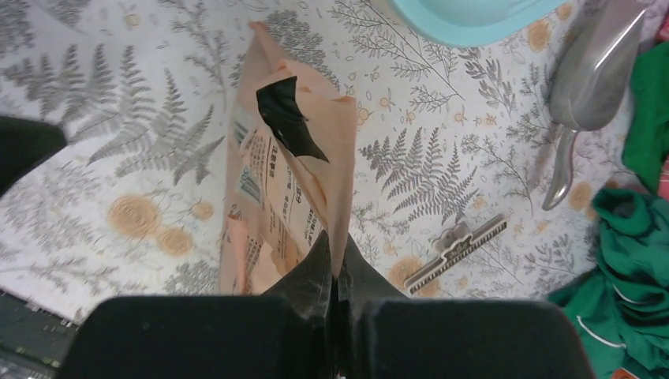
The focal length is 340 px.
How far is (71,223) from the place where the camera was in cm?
28.5

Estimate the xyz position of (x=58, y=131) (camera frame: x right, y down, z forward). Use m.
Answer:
(-0.134, -0.030, 0.162)

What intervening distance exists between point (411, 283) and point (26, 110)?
0.392m

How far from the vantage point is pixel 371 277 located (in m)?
0.090

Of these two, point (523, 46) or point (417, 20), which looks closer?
point (417, 20)

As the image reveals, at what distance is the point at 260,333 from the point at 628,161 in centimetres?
57.9

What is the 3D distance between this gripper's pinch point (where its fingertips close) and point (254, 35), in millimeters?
207

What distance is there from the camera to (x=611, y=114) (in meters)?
0.373

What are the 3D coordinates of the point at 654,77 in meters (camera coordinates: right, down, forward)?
(0.376, -0.137, 0.402)

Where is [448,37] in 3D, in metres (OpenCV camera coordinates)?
(0.077, -0.108, 0.236)

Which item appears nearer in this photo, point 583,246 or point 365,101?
point 365,101

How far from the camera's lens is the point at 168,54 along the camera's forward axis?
0.269 metres

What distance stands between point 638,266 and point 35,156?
0.613m

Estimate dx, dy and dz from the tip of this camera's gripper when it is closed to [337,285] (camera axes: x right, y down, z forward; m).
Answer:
(0.001, 0.005, -0.063)

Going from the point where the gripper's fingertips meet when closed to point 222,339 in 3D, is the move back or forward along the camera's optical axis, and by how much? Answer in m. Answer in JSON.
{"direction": "back", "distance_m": 0.118}

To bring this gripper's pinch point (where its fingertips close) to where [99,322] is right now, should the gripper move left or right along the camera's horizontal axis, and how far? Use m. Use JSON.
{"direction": "left", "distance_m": 0.022}

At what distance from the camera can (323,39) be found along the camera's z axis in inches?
11.82

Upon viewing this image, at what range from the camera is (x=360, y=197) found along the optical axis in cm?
35.7

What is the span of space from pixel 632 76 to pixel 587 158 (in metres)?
0.106

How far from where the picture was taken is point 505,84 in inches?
14.51

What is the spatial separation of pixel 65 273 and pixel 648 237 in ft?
2.046

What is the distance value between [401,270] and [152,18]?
1.130 feet

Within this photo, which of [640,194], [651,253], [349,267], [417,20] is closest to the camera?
[349,267]

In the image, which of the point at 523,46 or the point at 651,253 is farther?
the point at 651,253

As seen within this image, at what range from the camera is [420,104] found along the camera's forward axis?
1.135 feet

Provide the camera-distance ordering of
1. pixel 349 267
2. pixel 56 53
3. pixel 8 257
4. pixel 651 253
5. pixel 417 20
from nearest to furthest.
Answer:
pixel 349 267, pixel 417 20, pixel 56 53, pixel 8 257, pixel 651 253

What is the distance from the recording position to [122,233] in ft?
0.982
